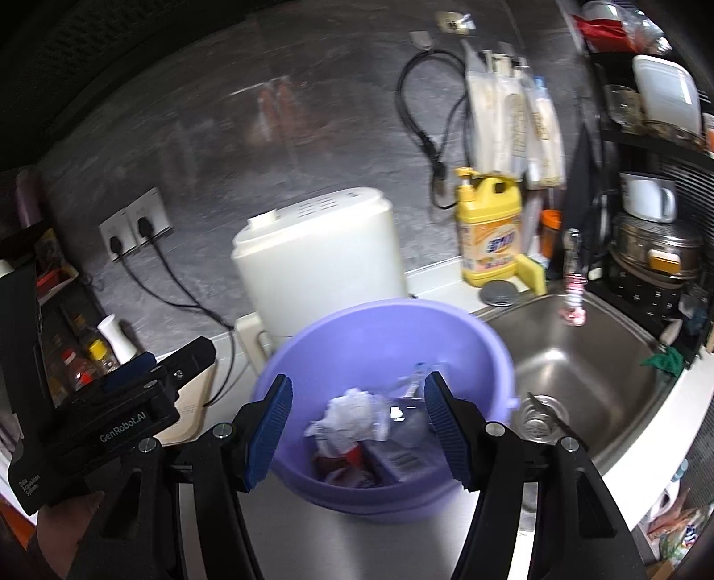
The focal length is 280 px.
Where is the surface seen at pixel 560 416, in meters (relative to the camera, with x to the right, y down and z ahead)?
(0.397, 0.215, 0.392)

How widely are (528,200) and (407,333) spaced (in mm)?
478

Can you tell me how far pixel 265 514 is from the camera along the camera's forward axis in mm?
247

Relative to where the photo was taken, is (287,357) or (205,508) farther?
(287,357)

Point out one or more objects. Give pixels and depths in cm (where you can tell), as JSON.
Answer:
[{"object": "dish rack", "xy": [660, 144]}, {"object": "purple plastic basin", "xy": [383, 330], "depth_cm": 27.8}, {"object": "steel sink", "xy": [580, 357], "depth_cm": 43.4}]

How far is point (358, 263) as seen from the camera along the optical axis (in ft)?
0.94

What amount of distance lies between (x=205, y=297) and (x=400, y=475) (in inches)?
19.35

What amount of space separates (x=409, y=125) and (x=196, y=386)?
25.11 inches

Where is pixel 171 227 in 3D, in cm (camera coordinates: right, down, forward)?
(-35.1, -14.8, 41.6)

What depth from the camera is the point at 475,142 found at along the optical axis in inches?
16.44

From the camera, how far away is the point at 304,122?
0.39m

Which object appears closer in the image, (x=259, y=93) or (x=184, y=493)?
(x=184, y=493)

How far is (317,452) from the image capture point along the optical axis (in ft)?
0.76

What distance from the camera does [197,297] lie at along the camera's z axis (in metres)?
0.50

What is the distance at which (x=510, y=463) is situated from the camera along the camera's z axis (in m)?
0.06

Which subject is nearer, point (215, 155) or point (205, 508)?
point (205, 508)

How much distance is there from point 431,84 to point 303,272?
45.5cm

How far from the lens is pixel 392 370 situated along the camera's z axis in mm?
297
